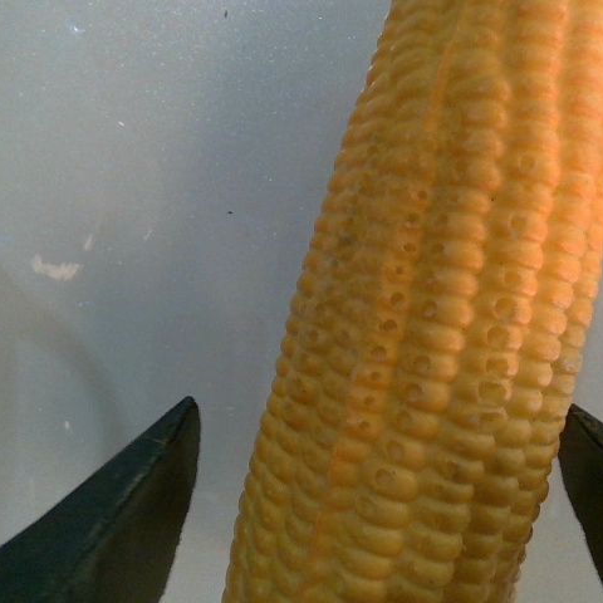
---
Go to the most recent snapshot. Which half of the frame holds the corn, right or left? Right
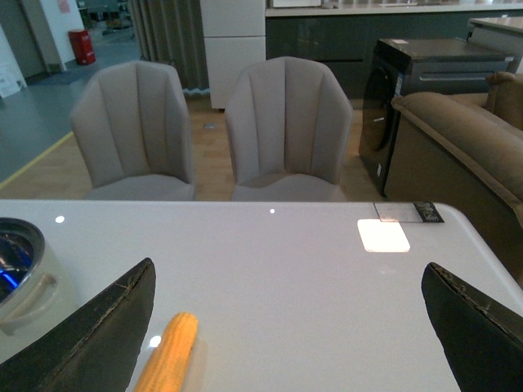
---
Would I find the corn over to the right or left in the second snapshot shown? Left
